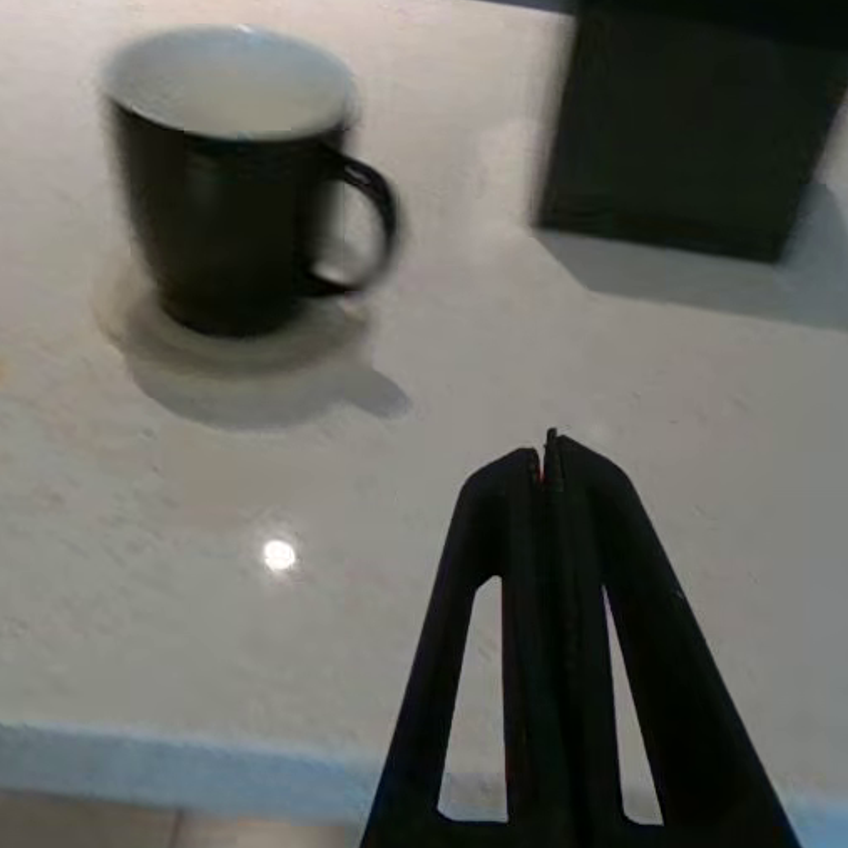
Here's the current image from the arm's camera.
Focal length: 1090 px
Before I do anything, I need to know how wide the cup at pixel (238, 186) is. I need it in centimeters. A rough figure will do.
8 cm
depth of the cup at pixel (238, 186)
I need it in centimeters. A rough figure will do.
36 cm
